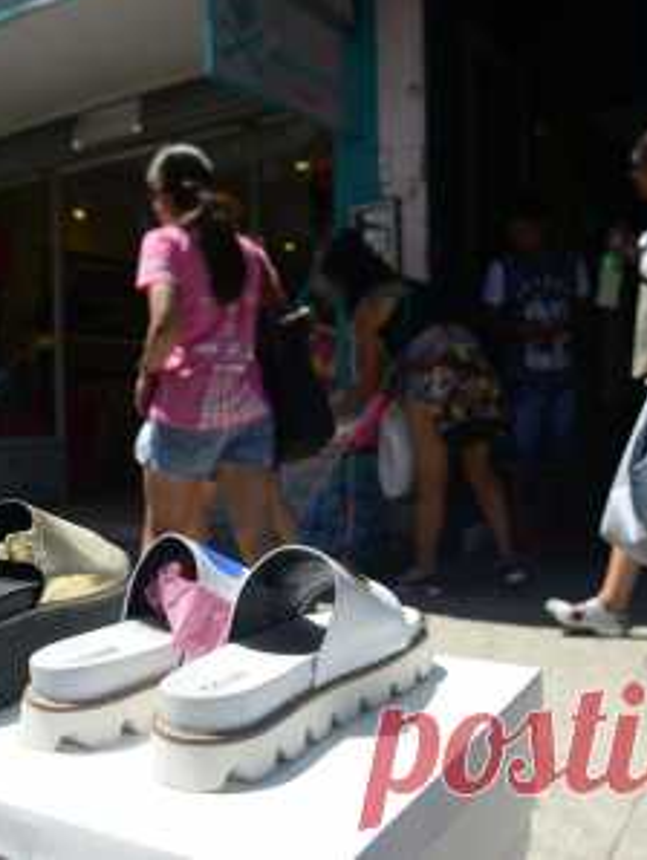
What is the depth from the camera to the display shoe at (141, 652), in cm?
99.4
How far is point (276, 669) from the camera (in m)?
0.959
